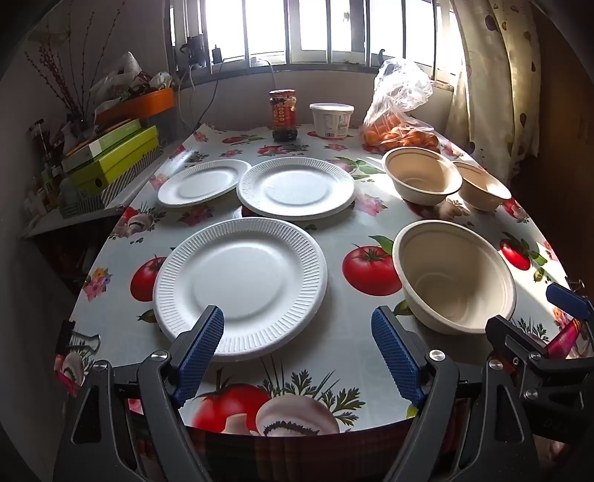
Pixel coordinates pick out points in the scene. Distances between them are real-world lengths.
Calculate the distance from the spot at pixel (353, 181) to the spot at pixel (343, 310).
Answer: 216 millimeters
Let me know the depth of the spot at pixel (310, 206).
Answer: 300 millimeters
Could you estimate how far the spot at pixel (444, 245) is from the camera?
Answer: 203 millimeters
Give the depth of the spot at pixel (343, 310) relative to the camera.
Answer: 190 millimeters
